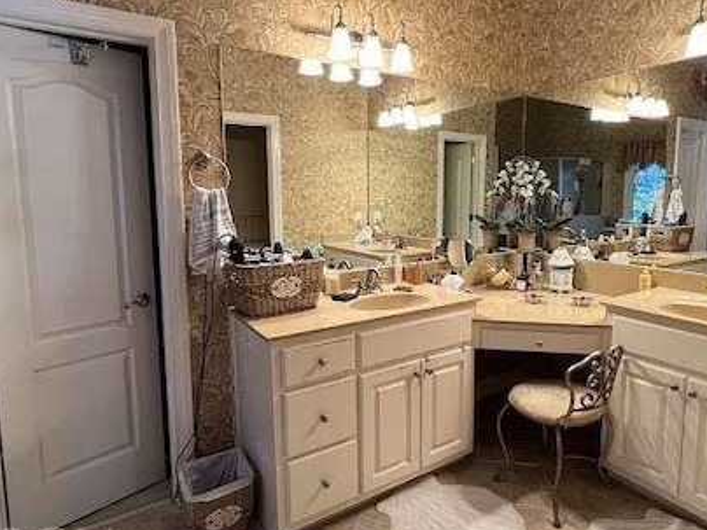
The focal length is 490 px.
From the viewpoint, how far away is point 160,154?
6.90 feet

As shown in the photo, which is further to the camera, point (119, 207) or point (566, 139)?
point (566, 139)

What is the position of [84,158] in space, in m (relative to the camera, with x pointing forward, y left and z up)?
(2.08, 1.08, 0.44)

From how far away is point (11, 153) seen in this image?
1.92 metres

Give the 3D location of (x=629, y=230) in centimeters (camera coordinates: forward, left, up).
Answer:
(267, -156, 20)

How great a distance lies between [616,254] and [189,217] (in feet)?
7.47

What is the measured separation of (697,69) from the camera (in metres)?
2.26

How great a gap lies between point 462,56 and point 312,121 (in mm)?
1086

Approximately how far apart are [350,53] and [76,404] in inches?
79.7

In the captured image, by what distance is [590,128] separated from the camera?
2747 mm

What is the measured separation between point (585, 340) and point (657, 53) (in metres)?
1.53

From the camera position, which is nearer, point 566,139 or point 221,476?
point 221,476

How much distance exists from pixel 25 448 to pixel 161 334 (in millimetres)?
635

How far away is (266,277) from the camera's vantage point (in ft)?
6.79

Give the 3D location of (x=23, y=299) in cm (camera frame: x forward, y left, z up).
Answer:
(201, 126, -13)

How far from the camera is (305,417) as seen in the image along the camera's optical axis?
196 cm

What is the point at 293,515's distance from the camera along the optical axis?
6.59 feet

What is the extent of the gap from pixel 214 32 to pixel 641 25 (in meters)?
2.14

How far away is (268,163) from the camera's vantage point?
2.38 m

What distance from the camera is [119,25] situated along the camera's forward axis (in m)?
1.93

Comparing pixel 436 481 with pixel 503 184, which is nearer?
pixel 436 481
